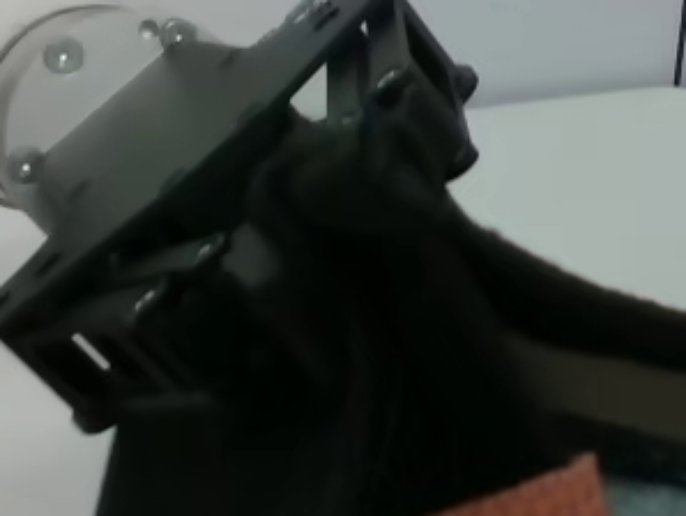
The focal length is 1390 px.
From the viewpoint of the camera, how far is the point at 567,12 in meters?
0.898

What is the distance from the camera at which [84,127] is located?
277mm

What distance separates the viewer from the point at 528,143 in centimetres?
85.8

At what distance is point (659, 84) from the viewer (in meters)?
0.943

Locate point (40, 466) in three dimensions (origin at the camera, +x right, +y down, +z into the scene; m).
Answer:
(-0.126, 0.088, 0.608)

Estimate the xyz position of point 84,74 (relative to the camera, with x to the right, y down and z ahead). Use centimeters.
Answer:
(-5.0, -3.6, 28.3)

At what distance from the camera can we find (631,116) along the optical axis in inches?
35.05

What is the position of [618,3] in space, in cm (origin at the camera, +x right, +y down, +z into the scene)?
(18.0, -16.7, 90.4)

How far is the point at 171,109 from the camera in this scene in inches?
9.88

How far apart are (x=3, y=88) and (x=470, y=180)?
54.3cm

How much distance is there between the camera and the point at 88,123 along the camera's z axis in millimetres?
277

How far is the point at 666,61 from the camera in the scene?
0.935 m

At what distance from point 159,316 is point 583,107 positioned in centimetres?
73.1

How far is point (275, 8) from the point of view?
84.7cm
